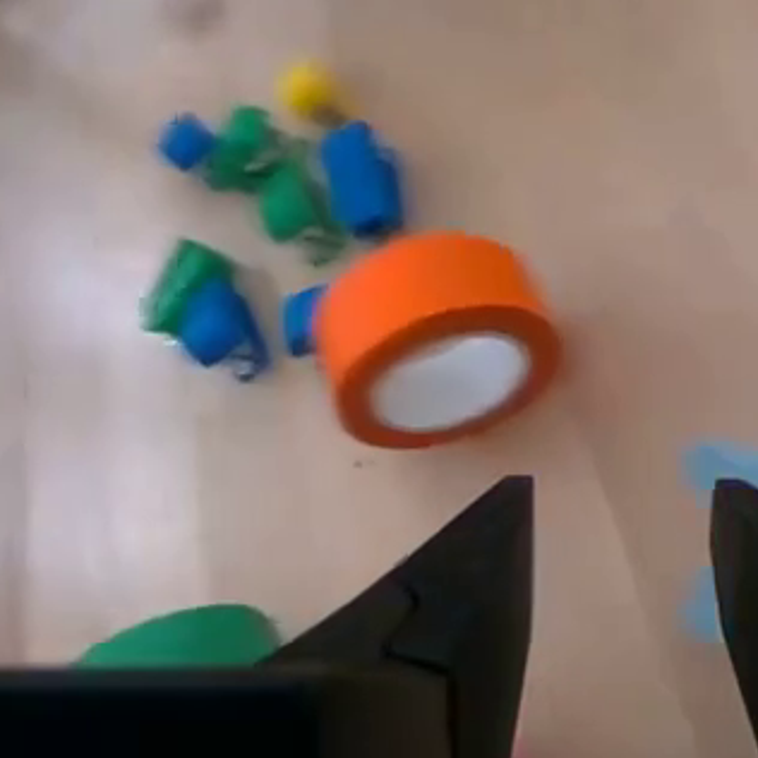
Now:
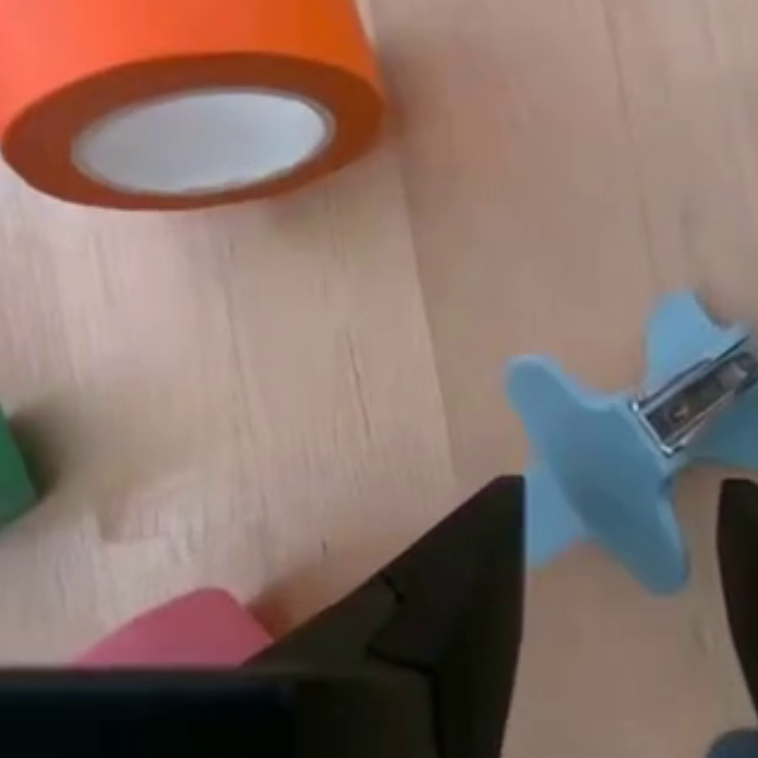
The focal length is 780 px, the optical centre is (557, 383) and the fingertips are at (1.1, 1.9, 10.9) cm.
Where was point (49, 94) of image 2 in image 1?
[362, 356]
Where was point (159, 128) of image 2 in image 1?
[421, 378]
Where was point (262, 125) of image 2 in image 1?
[482, 368]
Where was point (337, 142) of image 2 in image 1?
[532, 371]
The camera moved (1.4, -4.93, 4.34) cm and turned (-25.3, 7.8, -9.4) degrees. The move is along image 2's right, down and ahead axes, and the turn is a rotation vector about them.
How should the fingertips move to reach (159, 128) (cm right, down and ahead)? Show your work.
Same point in image 1: (421, 378)
Lens distortion: small
With the camera's turn undone = (421, 378) rotated by (25.3, -7.8, 9.4) degrees = (318, -35)
Shift in y = -35 − 128 = -163 px
Pixels from centre = -35 − 383 = -418 px
Depth = (focal length × move down − pixels from centre × move ahead) / shift = (780 × (-4.93) − (-418) × 4.34) / (-163) = (-3845.4 − (-1814.12)) / (-163) = -2031.28 / (-163) = 12.5 cm
Right of the camera = (x − centre x) × depth / focal length = (159 − 557) × 12.5 / 780 = -6.4 cm
Down from the camera = (y − centre y) × depth / focal length = (128 − 383) × 12.5 / 780 = -4.1 cm
From the fingertips = (right, down, depth) − fingertips = (-6.4, -4.1, 12.5) − (1.1, 1.9, 10.9) = (-7.5, -6.0, 1.6) cm
Between the fingers? no
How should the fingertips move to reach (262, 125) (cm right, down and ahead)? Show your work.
Same point in image 1: (482, 368)
Lens distortion: small
With the camera's turn undone = (482, 368) rotated by (25.3, -7.8, 9.4) degrees = (391, -33)
Shift in y = -33 − 125 = -158 px
Pixels from centre = -33 − 383 = -416 px
Depth = (focal length × move down − pixels from centre × move ahead) / shift = (780 × (-4.93) − (-416) × 4.34) / (-158) = (-3845.4 − (-1805.44)) / (-158) = -2039.96 / (-158) = 12.9 cm
Right of the camera = (x − centre x) × depth / focal length = (262 − 557) × 12.9 / 780 = -4.9 cm
Down from the camera = (y − centre y) × depth / focal length = (125 − 383) × 12.9 / 780 = -4.3 cm
From the fingertips = (right, down, depth) − fingertips = (-4.9, -4.3, 12.9) − (1.1, 1.9, 10.9) = (-6.0, -6.2, 2.0) cm
Between the fingers? no
